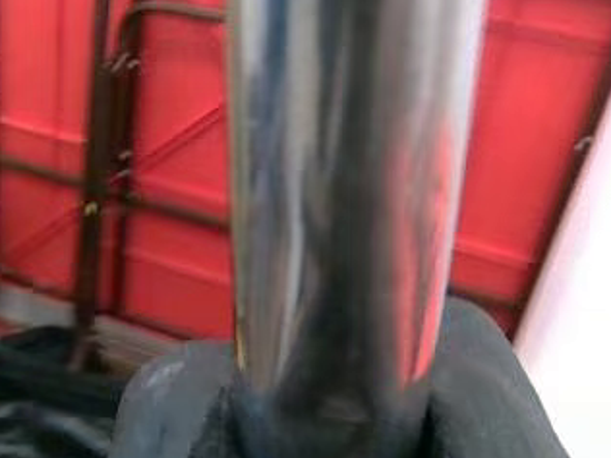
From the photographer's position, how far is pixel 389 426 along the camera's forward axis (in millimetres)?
70

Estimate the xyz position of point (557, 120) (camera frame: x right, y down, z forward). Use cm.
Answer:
(30.5, -13.1, 100.9)

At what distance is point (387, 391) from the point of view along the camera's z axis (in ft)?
0.223

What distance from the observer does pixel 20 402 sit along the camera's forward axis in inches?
38.29

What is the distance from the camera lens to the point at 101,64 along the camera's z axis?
1053 mm

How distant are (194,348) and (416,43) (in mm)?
36

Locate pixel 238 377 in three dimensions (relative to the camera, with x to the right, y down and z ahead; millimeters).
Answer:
(-6, 13, 71)

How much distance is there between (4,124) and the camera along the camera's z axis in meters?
1.217

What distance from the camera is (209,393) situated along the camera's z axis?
0.072 meters

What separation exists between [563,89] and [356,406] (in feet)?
3.253

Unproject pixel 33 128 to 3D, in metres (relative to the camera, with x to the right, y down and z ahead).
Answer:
(-0.427, -0.158, 1.206)

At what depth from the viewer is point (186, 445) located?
6.6 cm

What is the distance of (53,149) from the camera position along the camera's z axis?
1.208 m

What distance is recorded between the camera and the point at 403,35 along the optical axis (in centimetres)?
7.4
